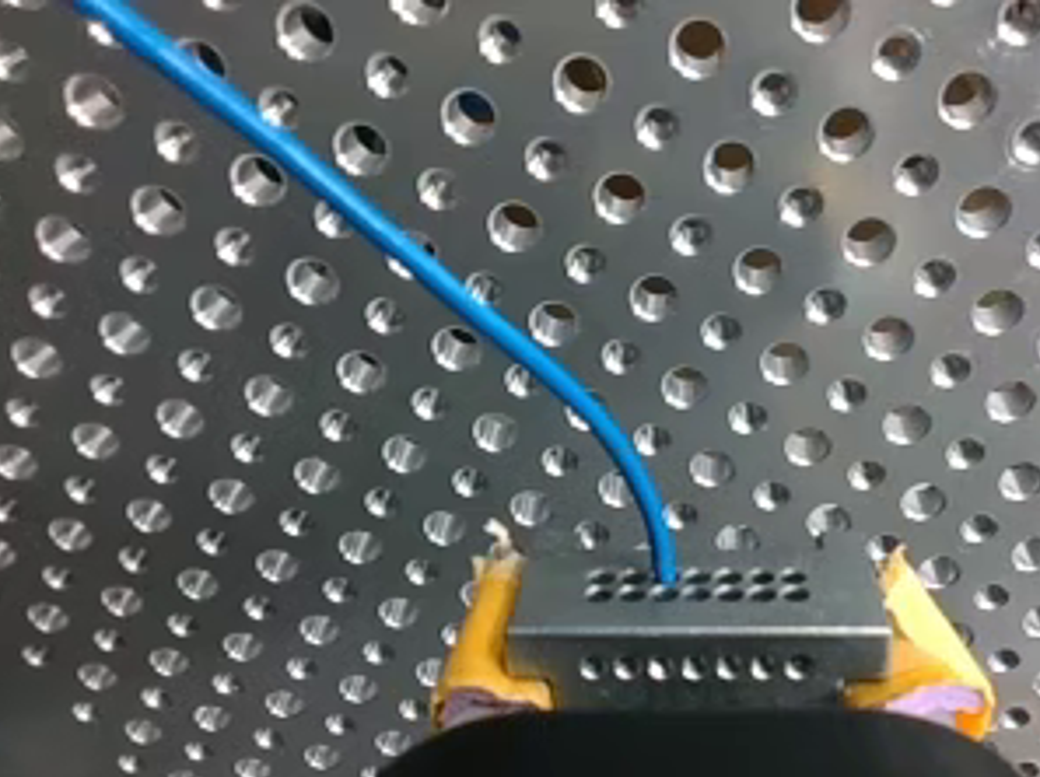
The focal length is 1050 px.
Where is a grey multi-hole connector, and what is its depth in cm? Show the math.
Pixel: (751, 638)
Opposite edges: (508, 634), (886, 625)
Size in pixels = sqrt((886 - 508)**2 + (634 - 625)**2) = 378 px
Actual size ~ 4.1 cm
Distance from the camera = focal length * actual size / size in pixels = 1050 * 4.1 / 378 = 11.4 cm
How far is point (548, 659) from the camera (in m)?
0.116
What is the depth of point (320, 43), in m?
0.173
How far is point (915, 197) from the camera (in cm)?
18.4
